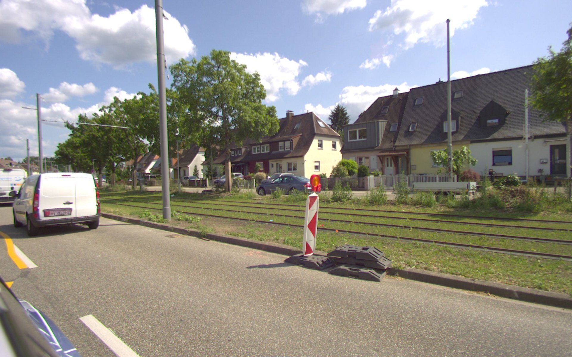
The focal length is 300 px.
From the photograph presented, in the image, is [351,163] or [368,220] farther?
[351,163]

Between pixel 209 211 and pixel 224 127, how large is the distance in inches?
395

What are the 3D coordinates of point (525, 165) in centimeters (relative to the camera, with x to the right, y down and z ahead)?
(1783, -88, 2170)

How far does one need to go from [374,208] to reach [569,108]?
7470mm

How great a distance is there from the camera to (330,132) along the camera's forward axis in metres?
40.1

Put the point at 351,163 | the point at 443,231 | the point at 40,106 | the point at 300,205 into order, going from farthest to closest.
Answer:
the point at 40,106 > the point at 351,163 > the point at 300,205 > the point at 443,231

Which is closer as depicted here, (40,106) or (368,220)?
(368,220)

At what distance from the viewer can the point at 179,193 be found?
30796 millimetres

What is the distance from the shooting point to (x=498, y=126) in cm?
2631

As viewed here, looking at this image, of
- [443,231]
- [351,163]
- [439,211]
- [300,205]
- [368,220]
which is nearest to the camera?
[443,231]

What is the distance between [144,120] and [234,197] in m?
14.1

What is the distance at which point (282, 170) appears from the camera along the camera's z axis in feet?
124

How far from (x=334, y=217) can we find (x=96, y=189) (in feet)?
26.6

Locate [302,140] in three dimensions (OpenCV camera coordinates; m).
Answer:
(2.67, -4.62, 38.04)

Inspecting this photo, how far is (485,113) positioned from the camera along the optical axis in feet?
78.2

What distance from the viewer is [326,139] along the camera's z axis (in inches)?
1510

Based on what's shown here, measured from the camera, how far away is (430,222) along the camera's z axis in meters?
9.82

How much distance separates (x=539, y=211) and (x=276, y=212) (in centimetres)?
967

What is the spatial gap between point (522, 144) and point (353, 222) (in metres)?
19.4

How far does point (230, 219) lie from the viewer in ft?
39.1

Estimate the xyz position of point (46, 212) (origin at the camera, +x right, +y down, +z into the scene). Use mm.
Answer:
(-6029, 871, 7614)

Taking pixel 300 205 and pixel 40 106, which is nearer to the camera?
pixel 300 205

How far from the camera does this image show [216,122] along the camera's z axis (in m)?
25.2
